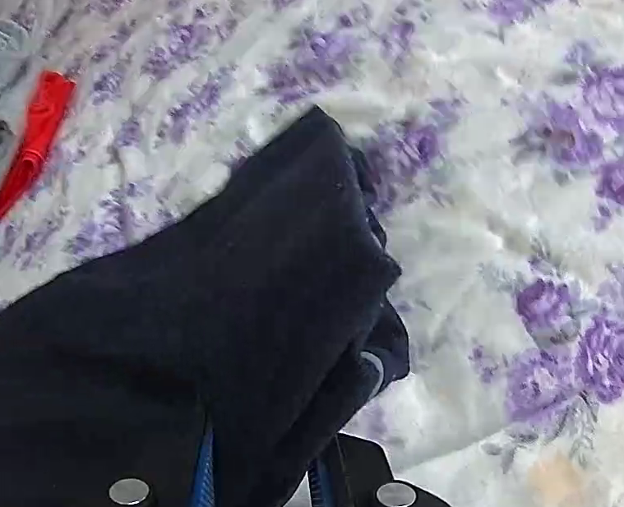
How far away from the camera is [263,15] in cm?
30.5

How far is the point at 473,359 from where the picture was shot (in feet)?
0.433

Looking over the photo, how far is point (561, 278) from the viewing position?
0.416 feet

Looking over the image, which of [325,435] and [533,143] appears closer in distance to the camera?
[325,435]

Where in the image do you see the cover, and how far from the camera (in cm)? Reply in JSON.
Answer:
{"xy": [589, 121], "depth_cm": 14.3}

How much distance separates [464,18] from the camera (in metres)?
0.199

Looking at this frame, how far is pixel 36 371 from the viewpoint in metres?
0.160

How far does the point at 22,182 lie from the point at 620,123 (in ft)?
1.472

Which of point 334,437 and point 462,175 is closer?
point 334,437

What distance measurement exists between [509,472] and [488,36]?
0.535 ft

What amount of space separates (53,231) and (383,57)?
25.1 centimetres

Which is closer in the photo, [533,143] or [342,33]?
[533,143]

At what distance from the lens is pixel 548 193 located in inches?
5.55

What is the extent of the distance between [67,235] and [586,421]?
12.21 inches

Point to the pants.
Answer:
(138,325)

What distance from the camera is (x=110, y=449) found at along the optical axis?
0.132 m

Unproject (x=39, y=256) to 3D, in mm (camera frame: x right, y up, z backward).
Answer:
(-189, -1, -317)

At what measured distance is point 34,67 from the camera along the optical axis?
0.451 meters

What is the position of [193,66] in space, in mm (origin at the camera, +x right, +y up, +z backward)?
(-79, 130, -325)
